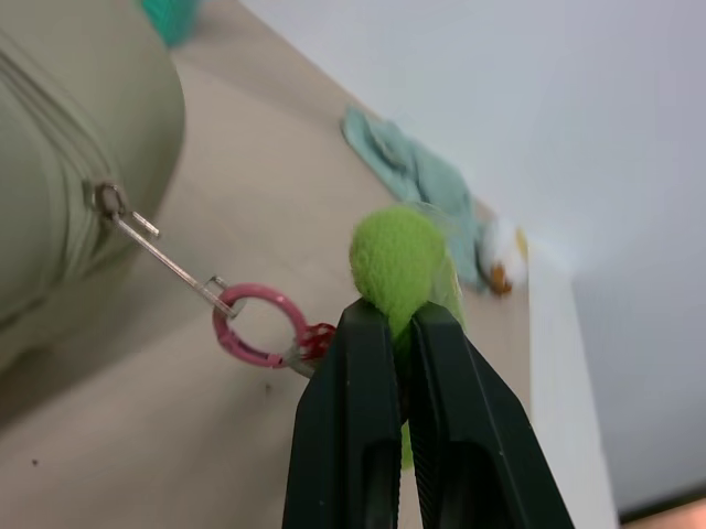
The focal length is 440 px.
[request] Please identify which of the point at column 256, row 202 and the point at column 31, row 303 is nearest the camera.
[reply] The point at column 31, row 303.
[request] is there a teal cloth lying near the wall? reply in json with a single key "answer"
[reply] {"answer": "yes"}
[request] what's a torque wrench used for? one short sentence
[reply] it tightens bolts or nuts to a specific torque.
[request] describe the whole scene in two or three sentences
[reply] a black gripper pinches a fuzzy bright green item above a beige surface, next to a pink ring and metal clip attached to the zipper of a grey-green bag. behind it, a teal cloth and a small white item with yellow and brown parts lie near a pale wall. part of another teal object shows at the top left.
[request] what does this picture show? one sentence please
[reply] a dark two-fingered gripper is holding a fuzzy green item by a pink ring that's clipped to a grey-green zippered bag.
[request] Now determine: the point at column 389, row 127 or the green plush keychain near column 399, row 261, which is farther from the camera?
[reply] The point at column 389, row 127.
